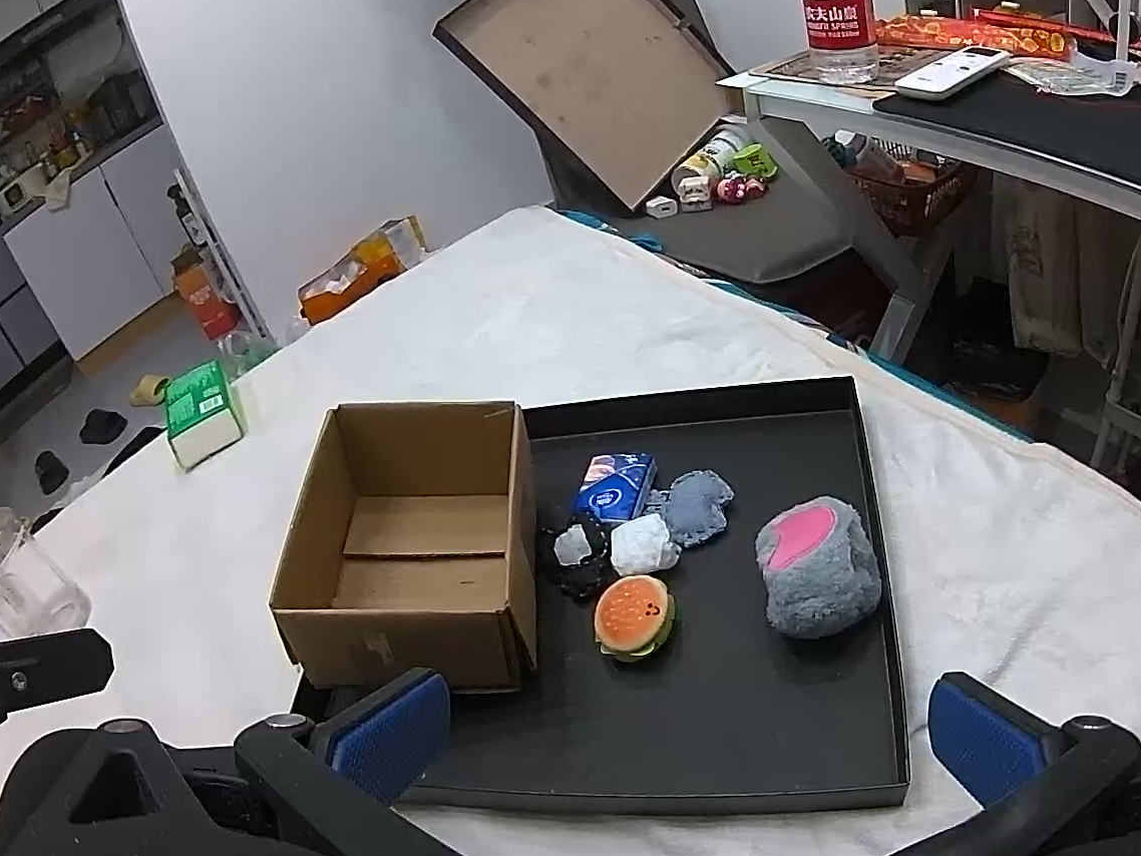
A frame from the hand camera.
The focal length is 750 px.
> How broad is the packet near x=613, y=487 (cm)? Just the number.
5.0
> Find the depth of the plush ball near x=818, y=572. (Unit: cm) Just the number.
39.2
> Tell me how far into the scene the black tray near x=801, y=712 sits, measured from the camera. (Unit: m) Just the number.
0.404
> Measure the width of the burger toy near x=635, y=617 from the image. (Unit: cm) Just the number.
5.0
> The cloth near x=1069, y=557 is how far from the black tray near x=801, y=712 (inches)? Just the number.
7.7
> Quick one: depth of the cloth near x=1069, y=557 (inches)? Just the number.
16.7
